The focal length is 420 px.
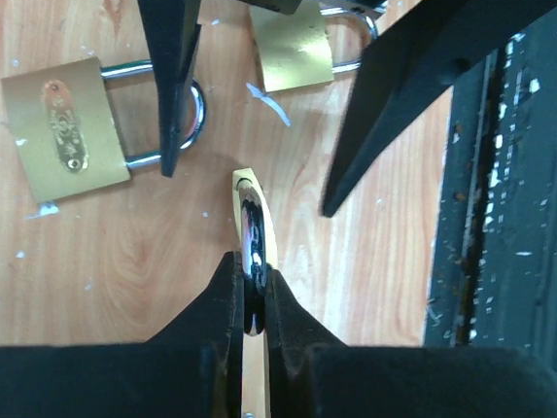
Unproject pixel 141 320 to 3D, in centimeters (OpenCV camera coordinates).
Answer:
(-7.7, 6.2, 22.9)

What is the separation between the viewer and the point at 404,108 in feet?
0.469

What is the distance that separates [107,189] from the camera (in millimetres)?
228

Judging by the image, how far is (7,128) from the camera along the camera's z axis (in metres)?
0.220

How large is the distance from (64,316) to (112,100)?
4.78 inches

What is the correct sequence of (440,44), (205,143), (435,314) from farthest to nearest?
(435,314) → (205,143) → (440,44)

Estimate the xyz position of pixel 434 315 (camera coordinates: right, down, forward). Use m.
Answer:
(0.097, 0.067, 0.264)

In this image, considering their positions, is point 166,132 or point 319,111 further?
point 319,111

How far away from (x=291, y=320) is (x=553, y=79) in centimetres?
26.5

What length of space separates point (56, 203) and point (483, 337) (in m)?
0.263

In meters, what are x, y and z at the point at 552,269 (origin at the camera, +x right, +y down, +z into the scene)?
(0.172, 0.038, 0.266)

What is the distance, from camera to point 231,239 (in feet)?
0.780

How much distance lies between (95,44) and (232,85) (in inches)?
3.06

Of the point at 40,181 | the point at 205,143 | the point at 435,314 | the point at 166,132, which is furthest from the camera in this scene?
the point at 435,314

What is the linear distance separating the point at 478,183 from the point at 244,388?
23.8 centimetres

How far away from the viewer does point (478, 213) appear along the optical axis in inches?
10.48

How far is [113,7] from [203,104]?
0.073m

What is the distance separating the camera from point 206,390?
0.130 feet

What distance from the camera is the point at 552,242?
267 millimetres

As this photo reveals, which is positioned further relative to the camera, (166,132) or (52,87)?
(52,87)

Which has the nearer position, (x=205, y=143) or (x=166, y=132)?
(x=166, y=132)

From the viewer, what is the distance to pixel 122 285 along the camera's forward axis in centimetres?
22.8

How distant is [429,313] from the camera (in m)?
0.264
